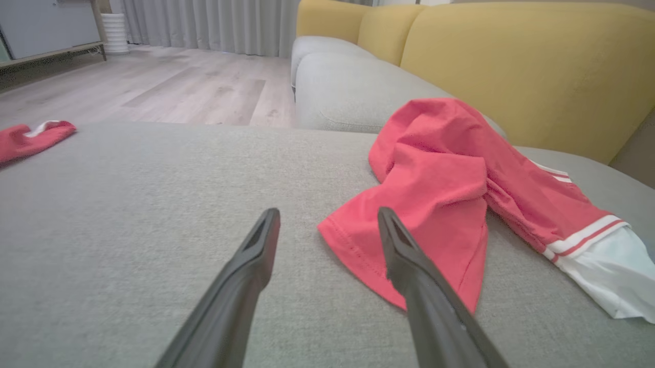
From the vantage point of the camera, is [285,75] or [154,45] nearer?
[285,75]

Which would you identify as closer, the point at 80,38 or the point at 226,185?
the point at 226,185

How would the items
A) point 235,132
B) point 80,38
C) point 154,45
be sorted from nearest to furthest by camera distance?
point 235,132 < point 80,38 < point 154,45

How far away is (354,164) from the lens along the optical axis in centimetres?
31.6

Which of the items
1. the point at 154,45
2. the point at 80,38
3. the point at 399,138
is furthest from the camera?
the point at 154,45

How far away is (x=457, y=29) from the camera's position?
3.312ft

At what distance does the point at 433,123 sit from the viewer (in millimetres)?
260

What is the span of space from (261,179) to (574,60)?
0.80 metres

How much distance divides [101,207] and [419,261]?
26.8cm

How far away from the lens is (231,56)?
2.88m

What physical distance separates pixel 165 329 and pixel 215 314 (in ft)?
0.39

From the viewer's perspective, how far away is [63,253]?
0.17 m

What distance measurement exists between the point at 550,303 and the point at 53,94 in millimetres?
2331

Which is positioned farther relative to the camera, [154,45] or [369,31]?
[154,45]

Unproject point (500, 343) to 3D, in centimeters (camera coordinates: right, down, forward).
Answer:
(11.3, 9.8, 16.2)

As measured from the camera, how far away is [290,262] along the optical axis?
7.45 inches

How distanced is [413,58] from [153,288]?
158.1cm

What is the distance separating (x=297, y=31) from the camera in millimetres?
2521

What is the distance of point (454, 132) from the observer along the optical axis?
250mm

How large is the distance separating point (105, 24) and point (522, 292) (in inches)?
137.85

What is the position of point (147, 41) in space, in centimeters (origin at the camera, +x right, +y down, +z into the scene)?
(-228.7, -195.6, 301.4)

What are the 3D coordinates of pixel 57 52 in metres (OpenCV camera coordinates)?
(-1.973, -1.049, 1.662)

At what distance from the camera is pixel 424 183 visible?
0.694 ft
